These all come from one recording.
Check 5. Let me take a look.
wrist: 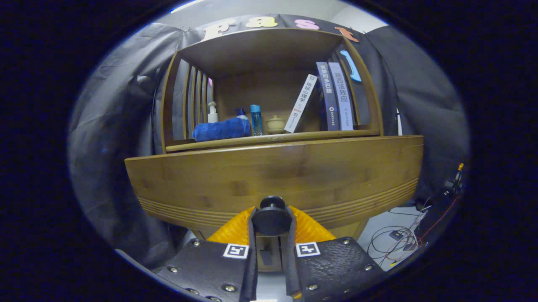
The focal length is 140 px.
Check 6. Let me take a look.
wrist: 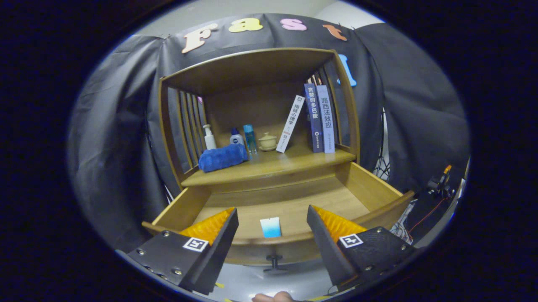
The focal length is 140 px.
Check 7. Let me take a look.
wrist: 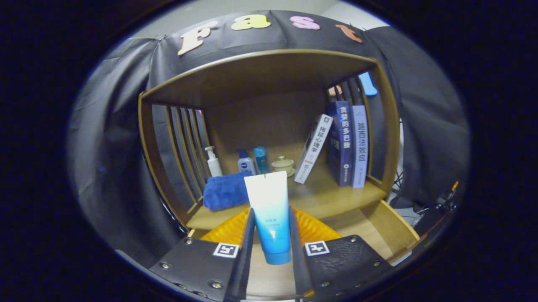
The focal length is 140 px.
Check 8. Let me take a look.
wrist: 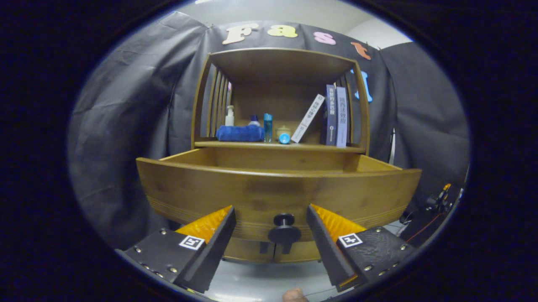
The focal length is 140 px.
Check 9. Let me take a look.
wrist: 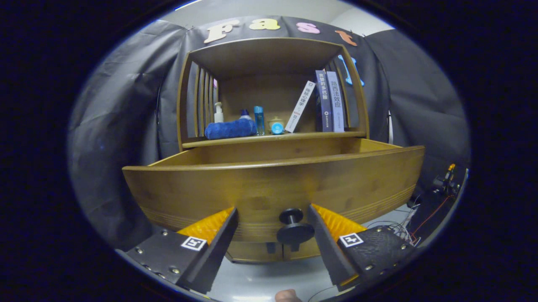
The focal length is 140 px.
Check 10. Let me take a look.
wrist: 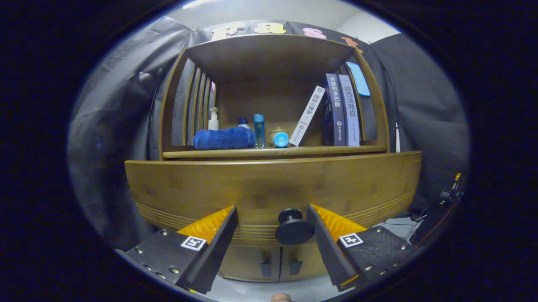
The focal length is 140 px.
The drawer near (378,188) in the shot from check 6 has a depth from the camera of 0.234 m.
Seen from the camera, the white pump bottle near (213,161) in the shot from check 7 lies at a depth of 0.475 m.
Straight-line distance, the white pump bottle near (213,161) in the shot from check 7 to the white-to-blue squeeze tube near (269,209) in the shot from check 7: 0.412 m.
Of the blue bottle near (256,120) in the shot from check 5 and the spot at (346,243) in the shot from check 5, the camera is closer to the spot at (346,243) in the shot from check 5.
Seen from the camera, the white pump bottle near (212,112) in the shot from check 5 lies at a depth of 0.508 m.
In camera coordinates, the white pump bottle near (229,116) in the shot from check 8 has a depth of 0.602 m.
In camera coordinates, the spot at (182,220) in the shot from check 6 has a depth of 0.275 m.
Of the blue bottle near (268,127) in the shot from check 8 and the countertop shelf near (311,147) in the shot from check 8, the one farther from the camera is the blue bottle.
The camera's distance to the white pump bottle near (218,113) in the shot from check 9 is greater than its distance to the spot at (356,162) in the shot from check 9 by 0.424 m.
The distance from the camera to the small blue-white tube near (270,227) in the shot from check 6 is 0.281 m.
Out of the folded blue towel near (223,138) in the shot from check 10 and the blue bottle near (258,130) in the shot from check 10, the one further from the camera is the blue bottle.
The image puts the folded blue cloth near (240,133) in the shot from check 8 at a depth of 0.457 m.
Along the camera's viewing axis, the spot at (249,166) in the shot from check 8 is 0.480 m out.
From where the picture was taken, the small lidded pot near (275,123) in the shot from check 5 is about 0.495 m away.
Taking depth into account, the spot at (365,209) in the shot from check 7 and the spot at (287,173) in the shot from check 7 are 0.305 m apart.
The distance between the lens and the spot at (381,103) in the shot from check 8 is 0.697 m.
